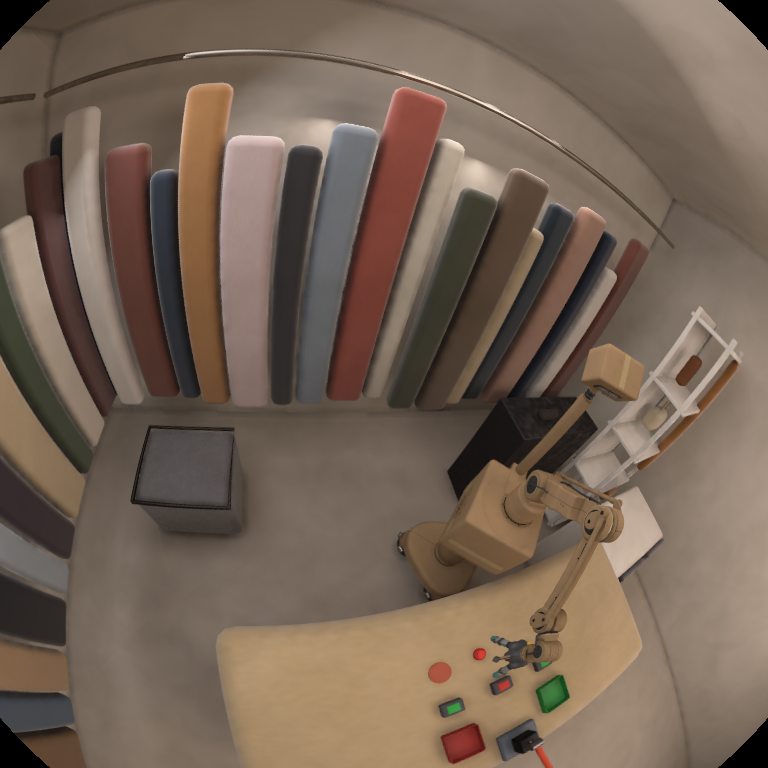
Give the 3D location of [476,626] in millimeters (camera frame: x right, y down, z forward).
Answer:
(363, 952, 903)

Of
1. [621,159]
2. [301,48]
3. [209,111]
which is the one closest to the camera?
[209,111]

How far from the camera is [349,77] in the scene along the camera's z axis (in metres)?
0.873

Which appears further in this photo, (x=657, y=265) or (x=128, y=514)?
(x=657, y=265)

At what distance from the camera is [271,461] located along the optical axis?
198.7cm

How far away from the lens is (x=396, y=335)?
1.496 metres

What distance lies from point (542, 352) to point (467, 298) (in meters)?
0.786

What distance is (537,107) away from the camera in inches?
41.01

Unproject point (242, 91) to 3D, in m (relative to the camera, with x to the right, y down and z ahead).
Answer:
(-0.623, -1.287, 0.803)

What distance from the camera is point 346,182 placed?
0.895 m

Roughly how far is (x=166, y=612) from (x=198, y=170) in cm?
208.5

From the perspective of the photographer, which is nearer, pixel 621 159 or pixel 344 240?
pixel 344 240

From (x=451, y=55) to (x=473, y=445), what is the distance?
2303 millimetres

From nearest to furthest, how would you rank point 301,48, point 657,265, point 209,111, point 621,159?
point 209,111
point 301,48
point 621,159
point 657,265

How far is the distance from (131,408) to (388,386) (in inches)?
84.28

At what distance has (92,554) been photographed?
1.060 m

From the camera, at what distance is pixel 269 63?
735mm

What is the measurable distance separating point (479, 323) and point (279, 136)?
1.321m

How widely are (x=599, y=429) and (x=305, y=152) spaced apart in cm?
321.5

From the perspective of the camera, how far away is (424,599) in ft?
5.037

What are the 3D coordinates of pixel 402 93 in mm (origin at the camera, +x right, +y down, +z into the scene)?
(62, -980, 704)

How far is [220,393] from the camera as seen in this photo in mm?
1424

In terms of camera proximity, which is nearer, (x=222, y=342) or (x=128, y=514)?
(x=222, y=342)
